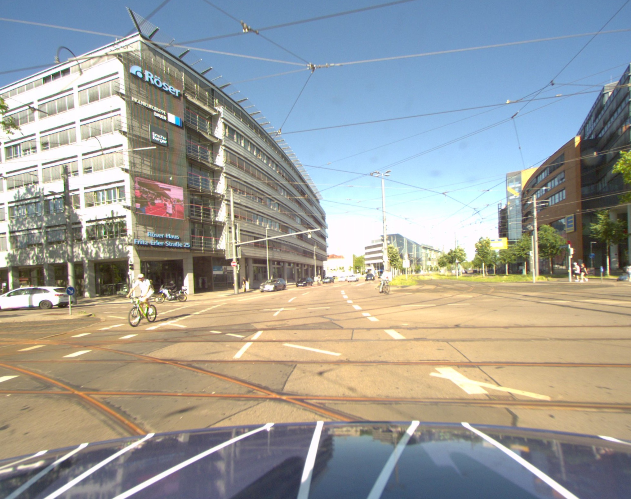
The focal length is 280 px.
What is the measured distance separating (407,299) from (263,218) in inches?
1200

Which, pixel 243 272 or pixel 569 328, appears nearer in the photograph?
pixel 569 328

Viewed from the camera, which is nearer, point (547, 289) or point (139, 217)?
point (547, 289)

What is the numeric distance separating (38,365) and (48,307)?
17355 mm

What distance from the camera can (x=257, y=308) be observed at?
14839mm

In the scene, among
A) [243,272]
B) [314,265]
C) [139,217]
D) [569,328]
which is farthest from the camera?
[314,265]

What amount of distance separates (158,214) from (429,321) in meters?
26.4

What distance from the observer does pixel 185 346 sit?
6979mm

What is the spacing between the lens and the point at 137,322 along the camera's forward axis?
998cm

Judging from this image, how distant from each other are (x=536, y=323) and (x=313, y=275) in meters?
66.0

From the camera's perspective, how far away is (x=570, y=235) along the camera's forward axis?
50218 millimetres

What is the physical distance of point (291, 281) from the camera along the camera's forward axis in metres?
51.9

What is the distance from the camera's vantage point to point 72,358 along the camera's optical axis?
6.22 meters

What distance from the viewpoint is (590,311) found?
970 cm

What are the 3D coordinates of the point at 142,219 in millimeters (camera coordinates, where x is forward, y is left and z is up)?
(27079, 16174, 2708)

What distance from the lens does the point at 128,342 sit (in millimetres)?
7703

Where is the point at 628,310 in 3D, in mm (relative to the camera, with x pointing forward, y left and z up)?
(9746, -11230, -2203)

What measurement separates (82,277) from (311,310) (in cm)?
3203

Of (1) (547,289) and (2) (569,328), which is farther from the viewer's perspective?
(1) (547,289)

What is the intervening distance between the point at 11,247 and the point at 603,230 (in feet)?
217

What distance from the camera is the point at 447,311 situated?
10918 millimetres

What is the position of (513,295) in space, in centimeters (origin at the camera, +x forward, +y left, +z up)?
(1562, -1124, -265)

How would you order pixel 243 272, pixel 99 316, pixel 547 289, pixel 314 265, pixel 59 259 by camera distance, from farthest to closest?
pixel 314 265
pixel 243 272
pixel 59 259
pixel 547 289
pixel 99 316
